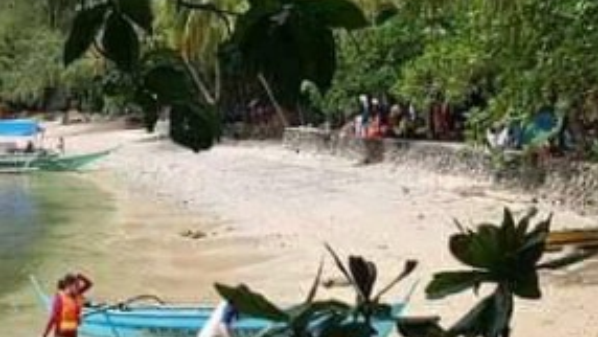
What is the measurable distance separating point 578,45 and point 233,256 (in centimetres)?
644

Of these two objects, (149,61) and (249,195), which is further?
(249,195)

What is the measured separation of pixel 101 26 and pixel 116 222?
838 inches

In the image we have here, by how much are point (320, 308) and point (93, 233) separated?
19.8m

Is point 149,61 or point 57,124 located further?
point 57,124

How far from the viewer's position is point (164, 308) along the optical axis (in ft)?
39.6

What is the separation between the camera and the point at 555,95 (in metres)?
14.8

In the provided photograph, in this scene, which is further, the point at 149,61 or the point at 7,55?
the point at 7,55

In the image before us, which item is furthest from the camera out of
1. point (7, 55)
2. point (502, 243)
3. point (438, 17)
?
point (7, 55)

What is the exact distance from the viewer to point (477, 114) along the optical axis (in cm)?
1619

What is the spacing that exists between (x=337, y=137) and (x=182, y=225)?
25.7 feet

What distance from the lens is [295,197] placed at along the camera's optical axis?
2310 centimetres

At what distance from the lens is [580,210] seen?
56.6 ft

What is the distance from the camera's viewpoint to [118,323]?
1175 cm

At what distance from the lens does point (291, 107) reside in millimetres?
1533

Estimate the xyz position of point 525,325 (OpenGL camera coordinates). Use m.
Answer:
(2.13, -1.48, -11.62)

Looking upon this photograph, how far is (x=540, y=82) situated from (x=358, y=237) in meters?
4.84

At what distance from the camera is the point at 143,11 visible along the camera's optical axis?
1726 millimetres

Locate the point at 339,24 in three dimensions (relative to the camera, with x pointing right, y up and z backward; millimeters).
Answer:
(50, 179, -1481)

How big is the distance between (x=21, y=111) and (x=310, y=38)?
53.4m

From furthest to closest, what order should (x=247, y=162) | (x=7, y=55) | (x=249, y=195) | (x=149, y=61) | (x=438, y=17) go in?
(x=7, y=55), (x=247, y=162), (x=249, y=195), (x=438, y=17), (x=149, y=61)

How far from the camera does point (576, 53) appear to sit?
13.7m

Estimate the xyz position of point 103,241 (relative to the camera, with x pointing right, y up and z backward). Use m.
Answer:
(-3.36, -1.27, -20.19)
